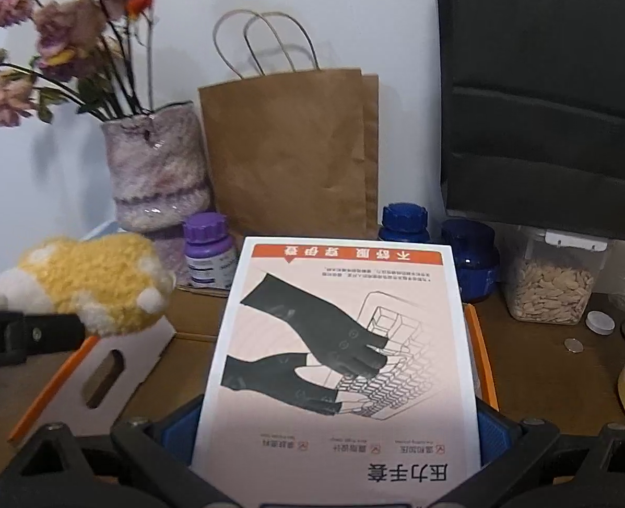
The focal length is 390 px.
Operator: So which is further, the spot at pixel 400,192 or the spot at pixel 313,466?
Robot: The spot at pixel 400,192.
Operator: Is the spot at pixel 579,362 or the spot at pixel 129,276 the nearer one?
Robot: The spot at pixel 129,276.
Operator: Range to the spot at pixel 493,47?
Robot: 28.8 centimeters.
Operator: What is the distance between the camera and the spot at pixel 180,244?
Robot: 48.2 centimeters.
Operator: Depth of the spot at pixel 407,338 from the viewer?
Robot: 12.8 centimeters.
